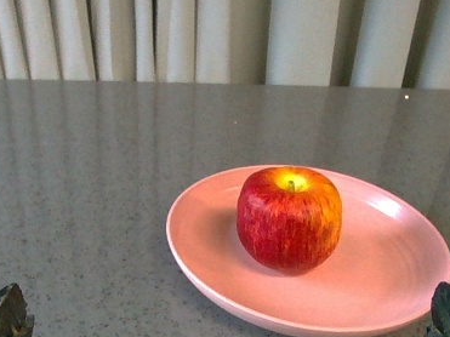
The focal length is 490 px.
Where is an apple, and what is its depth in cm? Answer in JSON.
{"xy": [290, 218], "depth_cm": 30.0}
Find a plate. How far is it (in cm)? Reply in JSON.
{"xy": [385, 278], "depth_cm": 33.1}
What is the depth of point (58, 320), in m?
0.30
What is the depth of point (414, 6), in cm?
66.5
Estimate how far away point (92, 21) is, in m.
0.69
